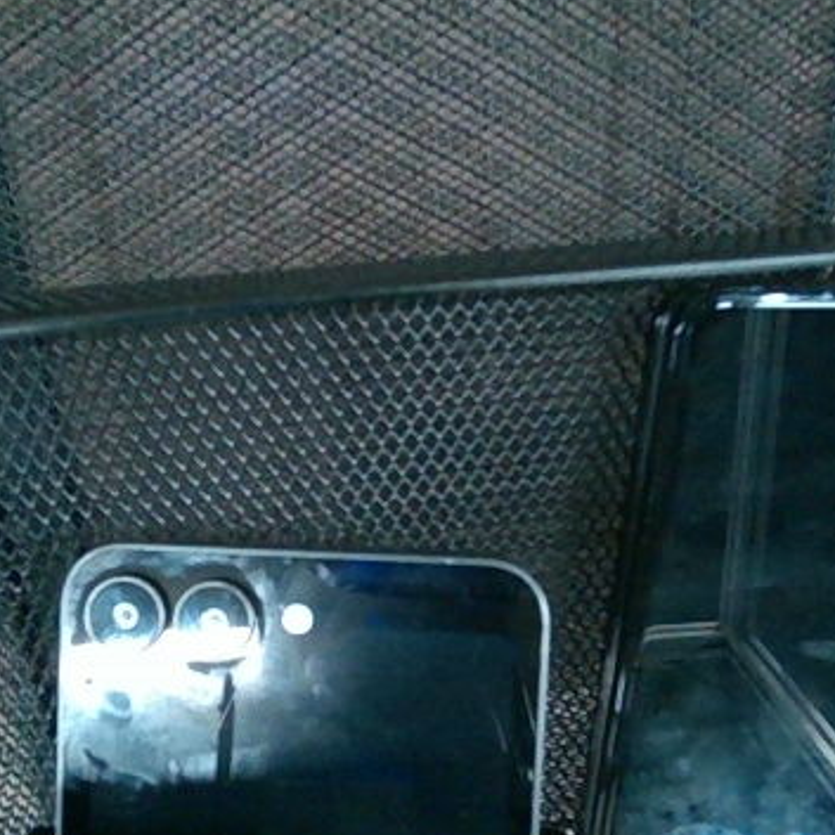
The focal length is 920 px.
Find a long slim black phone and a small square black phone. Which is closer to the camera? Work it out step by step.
Long slim black phone: at (833, 602), depth: about 16.6 cm
Small square black phone: at (296, 805), depth: about 14.1 cm
Depths: 14.1 < 16.6
Answer: small square black phone
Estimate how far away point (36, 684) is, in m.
0.224
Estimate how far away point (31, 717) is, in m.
0.220
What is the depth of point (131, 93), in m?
0.238
